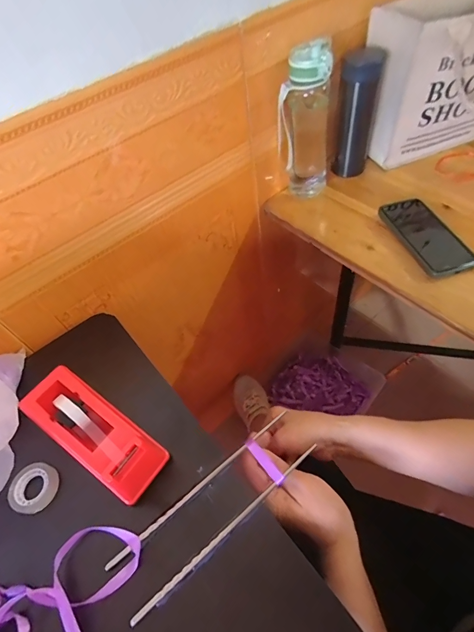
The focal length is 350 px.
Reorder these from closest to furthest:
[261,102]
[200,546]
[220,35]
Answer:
[200,546] → [220,35] → [261,102]

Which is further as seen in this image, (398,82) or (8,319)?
(398,82)

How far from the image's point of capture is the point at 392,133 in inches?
25.31

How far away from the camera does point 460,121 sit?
24.46 inches

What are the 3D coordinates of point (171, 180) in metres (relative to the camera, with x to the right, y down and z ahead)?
(-0.096, -0.200, 0.511)

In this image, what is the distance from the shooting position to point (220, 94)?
0.482 meters

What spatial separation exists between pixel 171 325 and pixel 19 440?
1.174 feet

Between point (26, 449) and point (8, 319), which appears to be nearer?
point (26, 449)

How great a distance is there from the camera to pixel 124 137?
1.394ft

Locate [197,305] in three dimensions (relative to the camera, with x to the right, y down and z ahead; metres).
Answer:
(-0.082, -0.023, 0.722)

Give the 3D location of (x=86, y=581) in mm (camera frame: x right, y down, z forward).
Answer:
(-148, 261, 340)

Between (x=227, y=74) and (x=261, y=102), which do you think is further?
(x=261, y=102)

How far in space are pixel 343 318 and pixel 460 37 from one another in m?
0.690

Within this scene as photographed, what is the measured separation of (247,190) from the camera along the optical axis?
609 millimetres

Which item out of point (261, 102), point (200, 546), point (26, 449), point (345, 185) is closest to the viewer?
point (200, 546)

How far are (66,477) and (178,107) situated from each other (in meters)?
0.475

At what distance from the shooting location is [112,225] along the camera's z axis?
483 mm

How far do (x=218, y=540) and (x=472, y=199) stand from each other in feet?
2.130

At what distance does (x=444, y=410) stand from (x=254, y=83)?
117.7cm

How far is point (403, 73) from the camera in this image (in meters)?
0.566

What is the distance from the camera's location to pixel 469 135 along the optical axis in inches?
26.91

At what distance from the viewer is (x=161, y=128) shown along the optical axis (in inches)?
18.01

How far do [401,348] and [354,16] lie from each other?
0.878 metres
